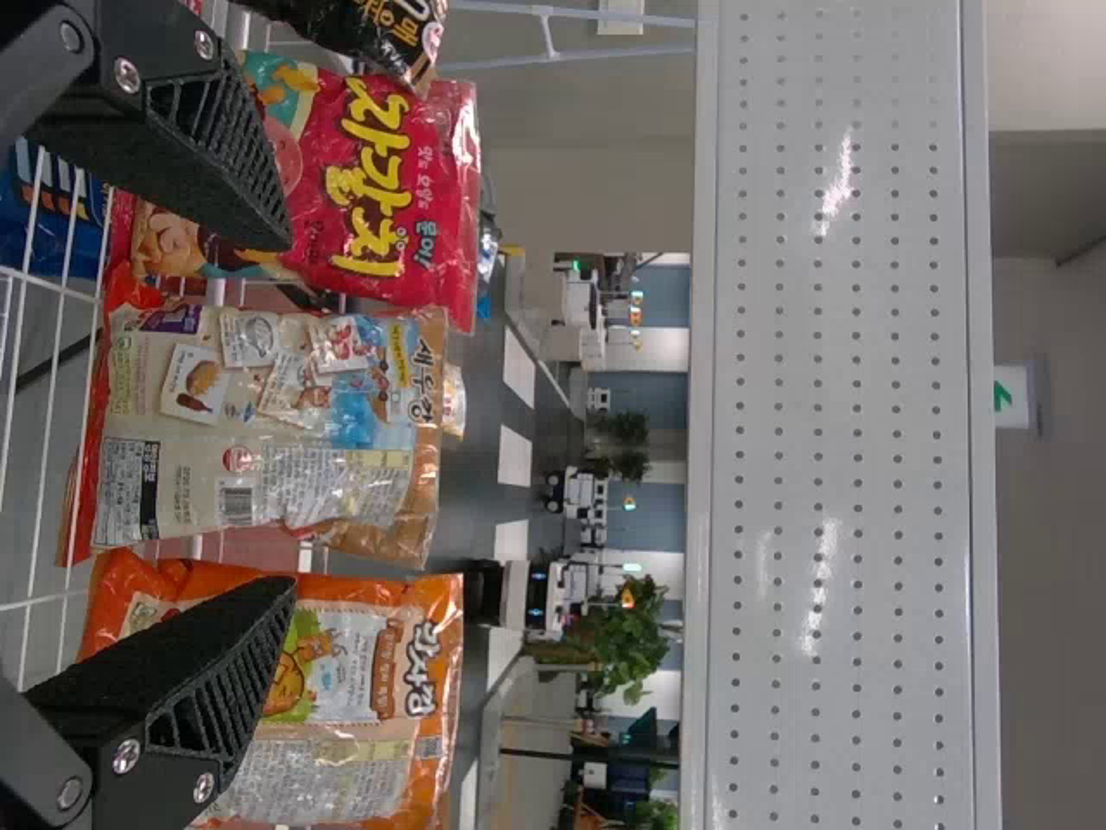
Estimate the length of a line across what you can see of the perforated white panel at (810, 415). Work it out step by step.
True size ≈ 19.1 cm
Edges: (690, 415), (992, 415)
Size in the image = 992 - 690 = 302 px
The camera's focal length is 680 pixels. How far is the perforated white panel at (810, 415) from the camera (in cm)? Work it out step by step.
Depth = focal length · true size / size in the image = 680 · 19.1 / 302 = 43.0 cm
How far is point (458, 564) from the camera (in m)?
4.804
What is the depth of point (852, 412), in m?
0.438
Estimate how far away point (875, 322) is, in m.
0.442
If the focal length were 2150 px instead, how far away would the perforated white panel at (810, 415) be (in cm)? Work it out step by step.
Depth = focal length · true size / size in the image = 2150 · 19.1 / 302 = 136.0 cm
